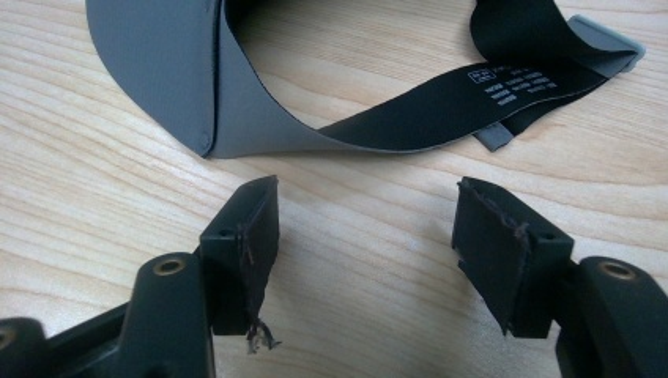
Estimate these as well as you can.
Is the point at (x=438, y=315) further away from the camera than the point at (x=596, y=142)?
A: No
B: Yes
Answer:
A
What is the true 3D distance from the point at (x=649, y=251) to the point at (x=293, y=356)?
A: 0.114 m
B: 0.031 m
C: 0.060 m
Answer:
A
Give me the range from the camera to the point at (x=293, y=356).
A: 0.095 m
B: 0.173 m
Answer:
A
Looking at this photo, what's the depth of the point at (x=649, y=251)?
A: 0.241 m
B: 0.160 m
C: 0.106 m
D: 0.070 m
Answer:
C
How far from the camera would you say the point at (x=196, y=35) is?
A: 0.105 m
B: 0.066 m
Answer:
A
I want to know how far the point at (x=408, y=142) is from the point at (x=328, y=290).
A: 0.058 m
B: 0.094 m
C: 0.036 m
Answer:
A
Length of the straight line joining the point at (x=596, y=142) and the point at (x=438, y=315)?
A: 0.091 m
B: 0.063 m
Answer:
A
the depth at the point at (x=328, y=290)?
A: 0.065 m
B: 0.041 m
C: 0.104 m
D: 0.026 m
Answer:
C
